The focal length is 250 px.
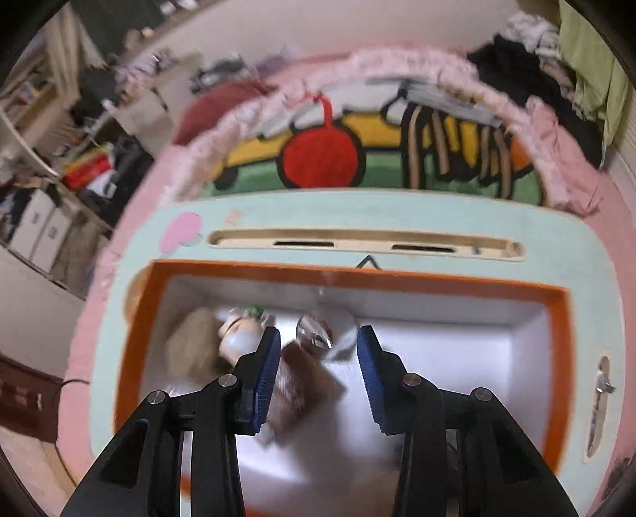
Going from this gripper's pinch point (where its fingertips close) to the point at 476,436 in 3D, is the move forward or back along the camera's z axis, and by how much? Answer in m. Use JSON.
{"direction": "back", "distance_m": 0.086}

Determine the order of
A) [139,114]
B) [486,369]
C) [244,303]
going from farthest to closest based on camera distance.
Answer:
[139,114], [244,303], [486,369]

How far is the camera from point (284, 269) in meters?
0.13

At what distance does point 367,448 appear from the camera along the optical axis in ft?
0.38

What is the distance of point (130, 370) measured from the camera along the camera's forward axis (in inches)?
4.79

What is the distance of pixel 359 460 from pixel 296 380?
6.6 cm

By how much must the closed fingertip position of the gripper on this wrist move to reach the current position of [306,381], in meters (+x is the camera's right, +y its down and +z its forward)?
(-0.007, 0.032, 0.003)

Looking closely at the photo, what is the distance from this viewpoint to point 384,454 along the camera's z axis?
11.1 cm

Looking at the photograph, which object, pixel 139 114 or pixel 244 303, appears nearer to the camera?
pixel 244 303

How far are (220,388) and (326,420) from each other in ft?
0.31

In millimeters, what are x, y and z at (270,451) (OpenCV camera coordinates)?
(-30, 122, 125)

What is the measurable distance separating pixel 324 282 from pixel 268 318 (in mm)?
59

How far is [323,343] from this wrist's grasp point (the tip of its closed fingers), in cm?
1.8

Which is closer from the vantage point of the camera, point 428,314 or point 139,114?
point 428,314

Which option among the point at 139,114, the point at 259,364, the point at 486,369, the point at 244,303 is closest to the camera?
the point at 259,364

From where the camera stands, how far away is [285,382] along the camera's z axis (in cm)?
12.8

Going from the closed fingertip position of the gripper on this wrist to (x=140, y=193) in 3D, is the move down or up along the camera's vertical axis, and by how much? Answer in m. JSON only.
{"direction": "up", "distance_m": 0.223}

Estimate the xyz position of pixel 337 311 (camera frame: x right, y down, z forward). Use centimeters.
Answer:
(1.2, 2.9, 15.1)

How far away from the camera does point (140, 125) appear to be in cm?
93.5

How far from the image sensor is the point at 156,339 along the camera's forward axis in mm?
146

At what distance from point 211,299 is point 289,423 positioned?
0.366ft

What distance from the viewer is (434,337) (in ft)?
0.46

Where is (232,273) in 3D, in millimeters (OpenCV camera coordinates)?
(-52, 6, 146)

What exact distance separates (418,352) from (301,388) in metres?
0.07

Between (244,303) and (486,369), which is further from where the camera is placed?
(244,303)

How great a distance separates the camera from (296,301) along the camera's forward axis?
0.16 meters
